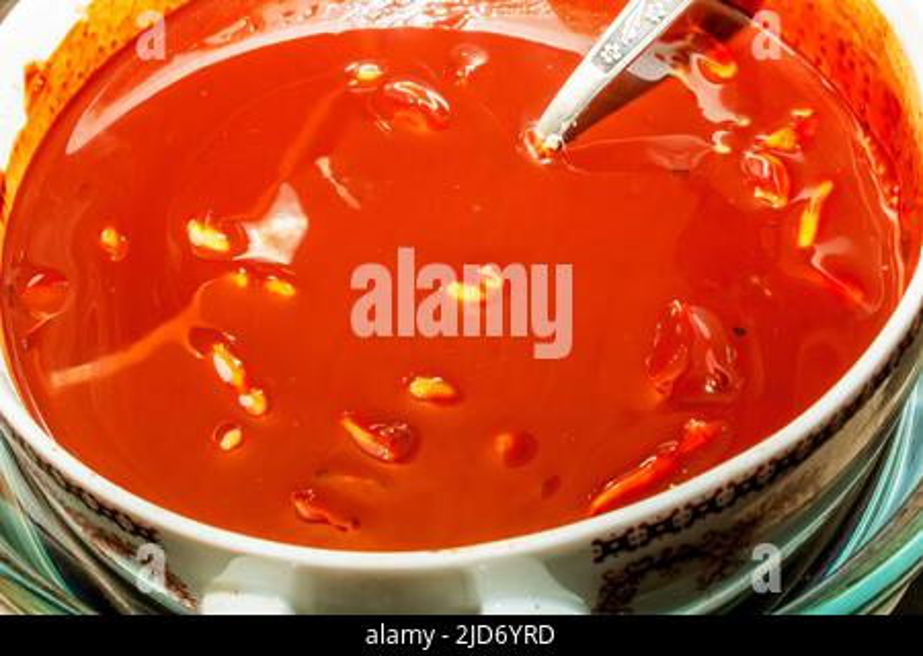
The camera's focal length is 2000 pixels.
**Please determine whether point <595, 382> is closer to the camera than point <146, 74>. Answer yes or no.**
Yes

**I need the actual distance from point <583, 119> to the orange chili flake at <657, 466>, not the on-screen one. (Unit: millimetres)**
66 millimeters

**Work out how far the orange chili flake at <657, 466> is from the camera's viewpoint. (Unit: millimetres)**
245 millimeters

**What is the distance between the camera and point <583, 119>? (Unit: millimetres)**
290 millimeters

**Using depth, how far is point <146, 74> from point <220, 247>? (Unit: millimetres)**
49 millimeters

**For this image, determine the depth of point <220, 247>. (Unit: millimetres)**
274 millimeters

